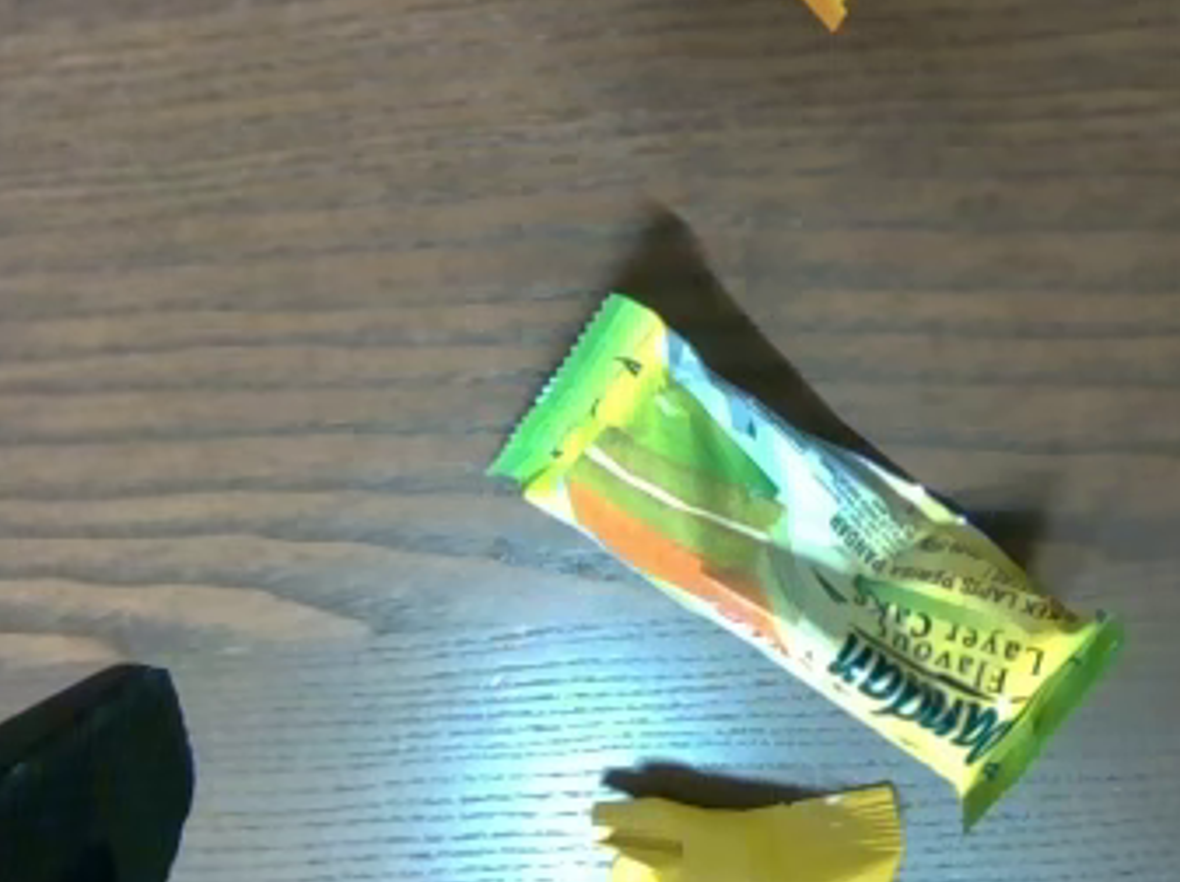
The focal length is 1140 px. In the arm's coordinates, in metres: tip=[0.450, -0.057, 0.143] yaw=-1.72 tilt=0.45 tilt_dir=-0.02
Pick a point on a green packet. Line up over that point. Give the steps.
Green packet: at (779, 533)
Spot straight below the gripper: (734, 499)
Gap right in the image ≈ 0.009 m
Gap up in the image ≈ -0.008 m
Image right, in the arm's axes = (cos(yaw), sin(yaw)) = (cos(-1.72), sin(-1.72)) = (-0.149, -0.989)
Image up, in the arm's axes = (-sin(yaw), cos(yaw)) = (0.989, -0.149)
Move = gap right × image right + gap up × image up = 0.009 × (-0.149, -0.989) + (-0.008) × (0.989, -0.149) = (-0.009, -0.008) m
New position = tip + move = (0.450, -0.057) + (-0.009, -0.008) = (0.441, -0.065) m
Length of the move = √((-0.009)² + (-0.008)²) = 0.012 m
Lined up before the move (within 0.02 m)? 0.012 < 0.02, so yes
